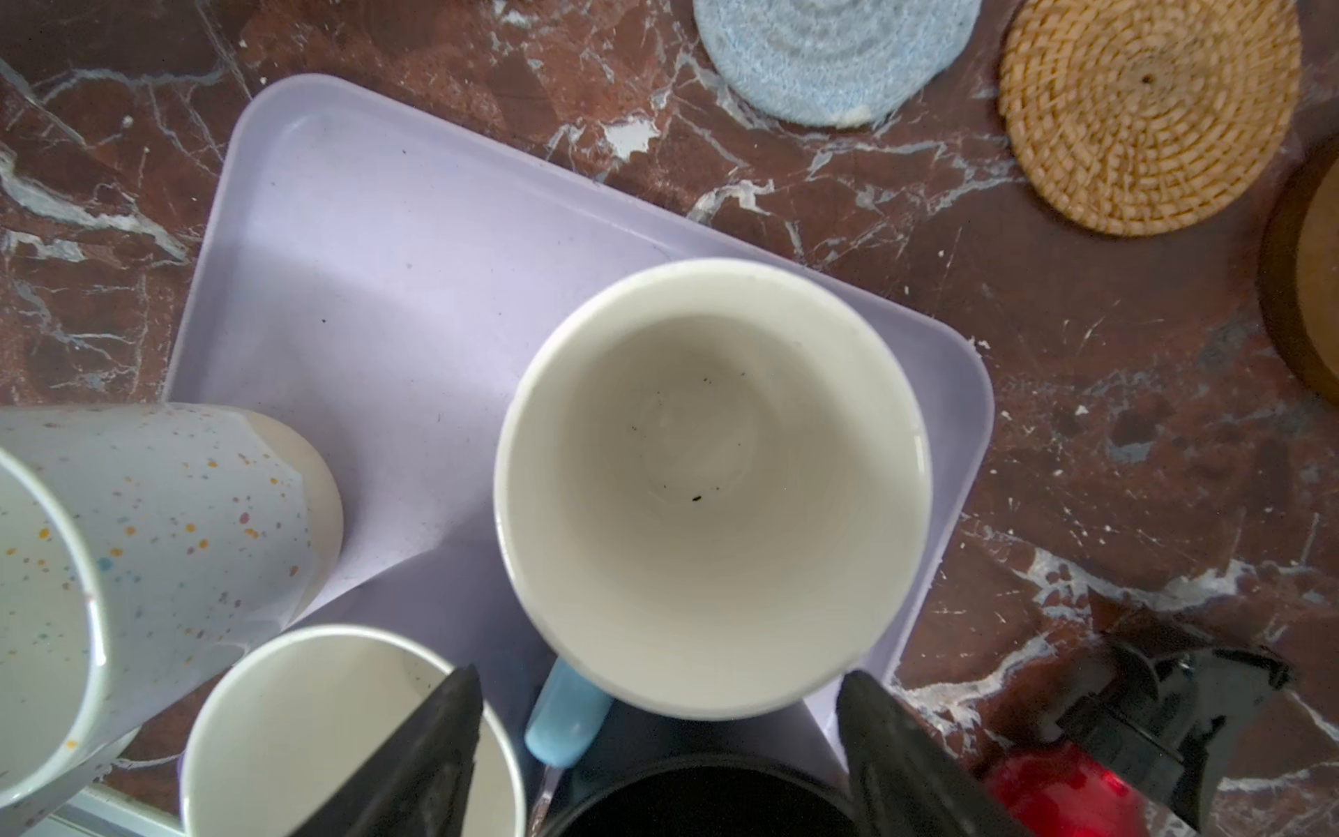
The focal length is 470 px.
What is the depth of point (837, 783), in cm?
10.5
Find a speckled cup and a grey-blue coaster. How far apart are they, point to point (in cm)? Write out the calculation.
Speckled cup: pixel (174, 518), depth ≈ 12.5 cm
Grey-blue coaster: pixel (825, 62), depth ≈ 17.9 cm
Difference in the image plane ≈ 24.5 cm
Depth difference = 17.9 − 12.5 = 5.4 cm
Distance = √(difference in the image plane² + depth difference²) = √(24.5² + 5.4²) = 25.1 cm
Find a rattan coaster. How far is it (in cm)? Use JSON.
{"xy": [1146, 91], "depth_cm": 17.7}
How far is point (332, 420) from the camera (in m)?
0.20
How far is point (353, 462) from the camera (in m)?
0.20
